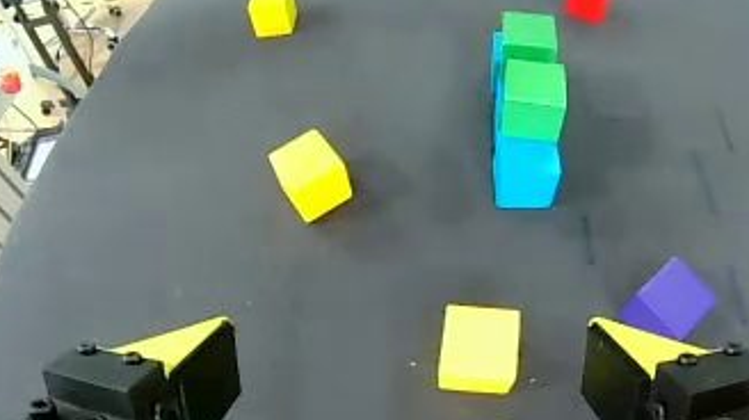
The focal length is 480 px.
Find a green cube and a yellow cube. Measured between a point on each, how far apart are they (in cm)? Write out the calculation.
Green cube: at (533, 115), depth ≈ 22.7 cm
Yellow cube: at (309, 167), depth ≈ 23.7 cm
Gap across the image ≈ 11.3 cm
Depth gap = 23.7 - 22.7 = 1.0 cm
Distance = √(gap across the image² + depth gap²) = √(11.3² + 1.0²) = 11.3 cm
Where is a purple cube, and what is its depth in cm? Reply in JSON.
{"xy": [674, 300], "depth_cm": 18.4}
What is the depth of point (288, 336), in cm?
21.3
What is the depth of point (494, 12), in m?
0.371
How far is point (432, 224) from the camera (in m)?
0.251
